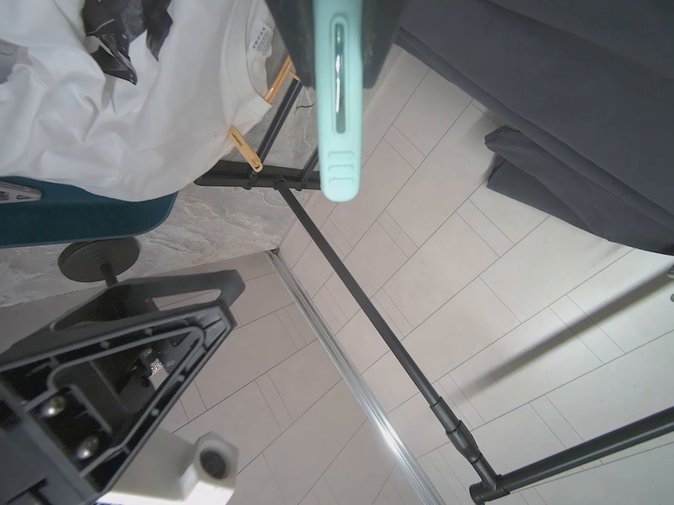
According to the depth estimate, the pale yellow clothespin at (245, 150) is 36.4 centimetres from the camera.
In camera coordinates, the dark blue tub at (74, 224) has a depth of 40.2 centimetres.
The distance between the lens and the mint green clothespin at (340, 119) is 8.9 centimetres.
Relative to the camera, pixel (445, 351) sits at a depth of 68.2 centimetres.
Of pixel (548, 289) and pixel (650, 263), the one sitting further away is pixel (548, 289).
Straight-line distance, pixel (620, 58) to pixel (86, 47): 48.3 centimetres.
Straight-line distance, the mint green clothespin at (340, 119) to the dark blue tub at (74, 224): 48.8 centimetres.
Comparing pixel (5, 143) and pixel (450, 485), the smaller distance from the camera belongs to pixel (5, 143).
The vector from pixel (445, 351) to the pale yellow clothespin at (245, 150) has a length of 60.2 centimetres.
